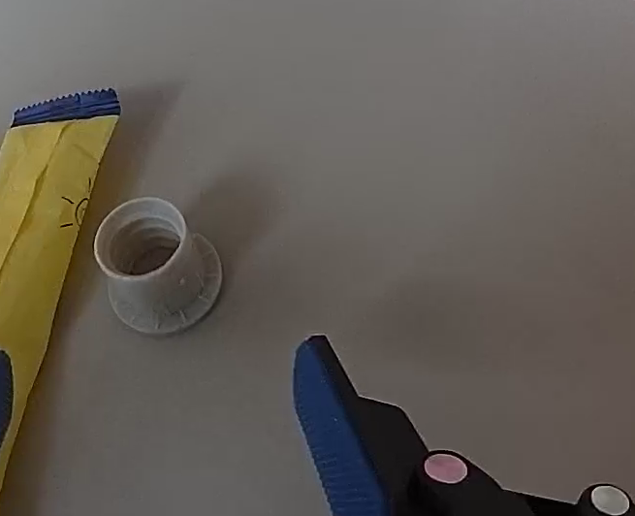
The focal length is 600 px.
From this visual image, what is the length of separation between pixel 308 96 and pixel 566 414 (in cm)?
12.6

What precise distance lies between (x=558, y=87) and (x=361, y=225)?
0.289ft

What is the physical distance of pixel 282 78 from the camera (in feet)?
0.647

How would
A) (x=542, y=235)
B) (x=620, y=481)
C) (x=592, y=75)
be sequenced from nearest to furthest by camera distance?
1. (x=620, y=481)
2. (x=542, y=235)
3. (x=592, y=75)

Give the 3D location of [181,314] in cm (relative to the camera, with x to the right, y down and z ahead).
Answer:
(-3.5, 1.5, 15.4)

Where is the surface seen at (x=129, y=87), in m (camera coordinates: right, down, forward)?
(-0.067, -0.062, 0.201)

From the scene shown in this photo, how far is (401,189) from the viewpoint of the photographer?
0.567 ft

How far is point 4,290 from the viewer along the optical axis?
0.468ft

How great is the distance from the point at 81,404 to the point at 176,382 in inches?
1.05

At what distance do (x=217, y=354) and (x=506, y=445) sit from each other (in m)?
0.078

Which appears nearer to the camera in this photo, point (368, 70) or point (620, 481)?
point (620, 481)

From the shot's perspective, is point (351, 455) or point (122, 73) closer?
point (351, 455)

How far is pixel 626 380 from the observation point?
14.2cm

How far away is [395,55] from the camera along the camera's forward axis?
0.198m

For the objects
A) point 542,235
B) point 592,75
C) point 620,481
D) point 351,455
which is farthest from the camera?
point 592,75

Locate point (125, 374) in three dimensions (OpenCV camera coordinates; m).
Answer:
(-0.050, 0.032, 0.150)

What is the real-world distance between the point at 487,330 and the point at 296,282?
0.053 metres

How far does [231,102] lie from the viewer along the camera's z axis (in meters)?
0.193

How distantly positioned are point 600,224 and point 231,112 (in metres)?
0.123

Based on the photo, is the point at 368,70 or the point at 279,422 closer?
the point at 279,422

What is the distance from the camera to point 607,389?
0.463 ft

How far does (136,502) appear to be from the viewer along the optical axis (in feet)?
0.441

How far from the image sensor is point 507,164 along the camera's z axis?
17.4cm
